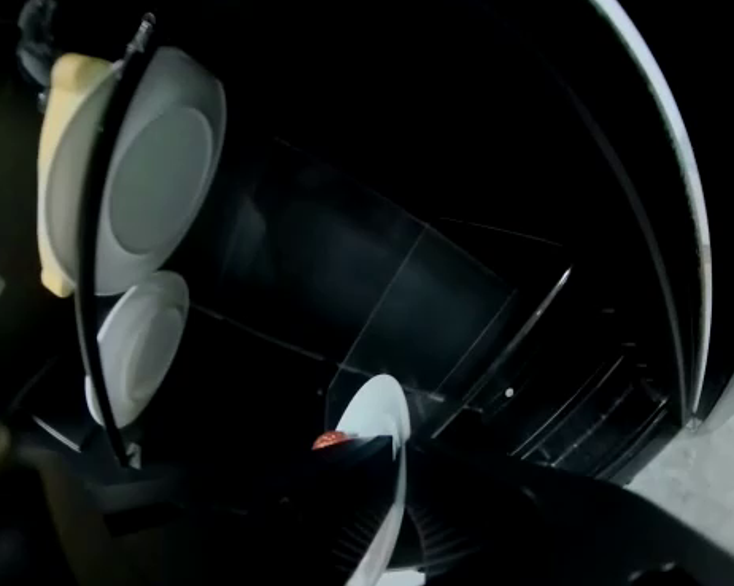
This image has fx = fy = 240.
[INFO] the spot at [391, 281] z-depth: 35.9 centimetres
[INFO] the spot at [394, 296] distance from lens: 36.5 centimetres
[INFO] the spot at [409, 250] distance from lens: 34.6 centimetres
[INFO] measured depth of the spot at [242, 194]: 30.7 centimetres
